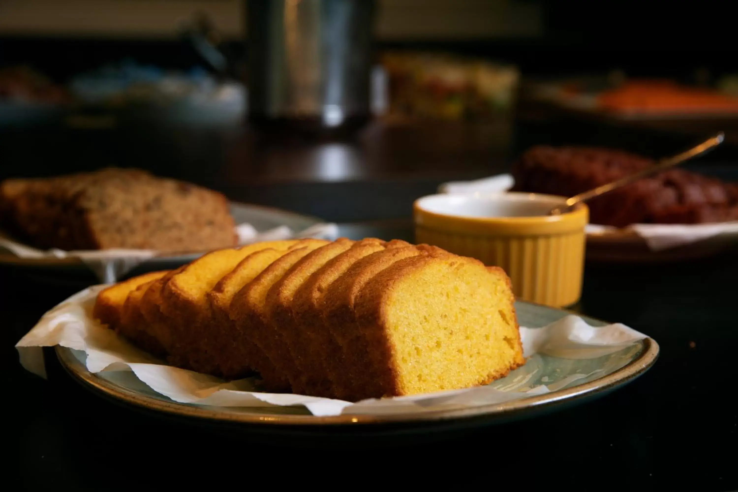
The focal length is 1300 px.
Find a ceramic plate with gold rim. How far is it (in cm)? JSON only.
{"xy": [499, 412], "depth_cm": 47.0}
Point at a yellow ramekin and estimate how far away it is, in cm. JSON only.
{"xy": [512, 239], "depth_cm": 67.6}
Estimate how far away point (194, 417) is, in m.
0.47
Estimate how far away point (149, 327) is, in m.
0.57
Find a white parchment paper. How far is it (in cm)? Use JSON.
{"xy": [198, 387], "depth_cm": 53.6}
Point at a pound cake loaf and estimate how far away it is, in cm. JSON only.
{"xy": [326, 318], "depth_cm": 51.5}
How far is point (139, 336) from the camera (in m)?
0.58
